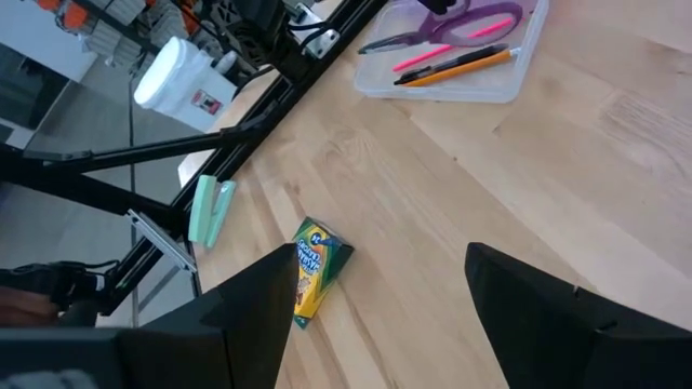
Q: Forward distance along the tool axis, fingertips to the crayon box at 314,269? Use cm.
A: Close to 25.2 centimetres.
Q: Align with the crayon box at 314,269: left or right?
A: Pretty sure it's left.
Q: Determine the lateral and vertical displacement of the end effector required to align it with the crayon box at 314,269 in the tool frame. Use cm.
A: It's 4.9 centimetres left and 16.5 centimetres down in the gripper's frame.
